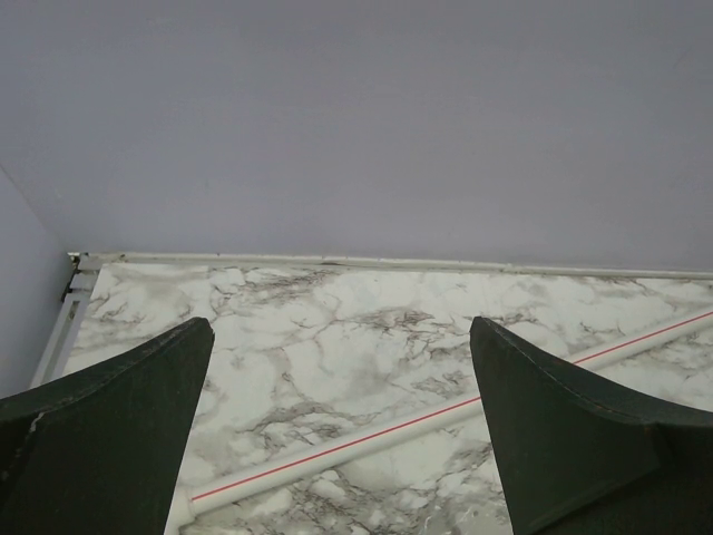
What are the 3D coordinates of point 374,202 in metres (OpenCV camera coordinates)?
(0.017, -0.084, 0.520)

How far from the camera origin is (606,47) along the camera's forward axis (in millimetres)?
365

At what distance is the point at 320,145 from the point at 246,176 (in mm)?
94

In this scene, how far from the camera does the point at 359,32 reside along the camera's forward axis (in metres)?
0.352

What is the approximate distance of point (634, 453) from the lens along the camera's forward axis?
0.197 ft

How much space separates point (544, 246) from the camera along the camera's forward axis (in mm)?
600

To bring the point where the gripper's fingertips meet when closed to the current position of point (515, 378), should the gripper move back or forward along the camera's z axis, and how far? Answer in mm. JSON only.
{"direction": "back", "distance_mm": 43}

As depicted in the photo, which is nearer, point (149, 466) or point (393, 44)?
point (149, 466)

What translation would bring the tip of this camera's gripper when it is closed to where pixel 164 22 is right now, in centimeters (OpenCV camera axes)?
(-14.9, -21.7, 19.3)

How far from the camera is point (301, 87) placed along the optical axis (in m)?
0.393

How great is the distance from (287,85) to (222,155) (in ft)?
0.373

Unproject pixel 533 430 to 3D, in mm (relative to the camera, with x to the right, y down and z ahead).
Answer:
(38, 35, 96)

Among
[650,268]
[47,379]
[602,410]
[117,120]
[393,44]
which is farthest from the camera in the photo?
[650,268]

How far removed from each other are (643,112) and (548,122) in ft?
0.294

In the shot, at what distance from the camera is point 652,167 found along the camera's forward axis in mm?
482

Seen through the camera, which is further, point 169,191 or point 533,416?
point 169,191

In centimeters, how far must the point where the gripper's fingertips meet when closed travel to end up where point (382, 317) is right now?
41.8

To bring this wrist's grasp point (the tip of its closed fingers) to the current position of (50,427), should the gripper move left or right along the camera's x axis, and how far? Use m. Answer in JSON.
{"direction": "left", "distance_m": 0.046}

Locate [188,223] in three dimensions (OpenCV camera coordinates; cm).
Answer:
(-21.5, -6.2, 54.5)

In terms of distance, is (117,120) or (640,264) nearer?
(117,120)

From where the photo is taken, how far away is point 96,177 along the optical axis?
480 mm

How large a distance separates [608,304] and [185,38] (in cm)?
60.3

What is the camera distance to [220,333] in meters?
0.529

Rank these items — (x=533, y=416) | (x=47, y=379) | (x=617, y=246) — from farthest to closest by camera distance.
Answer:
1. (x=617, y=246)
2. (x=47, y=379)
3. (x=533, y=416)

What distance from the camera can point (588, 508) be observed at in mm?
74

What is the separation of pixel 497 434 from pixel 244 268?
50.5 cm

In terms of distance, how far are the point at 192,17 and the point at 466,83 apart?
236mm
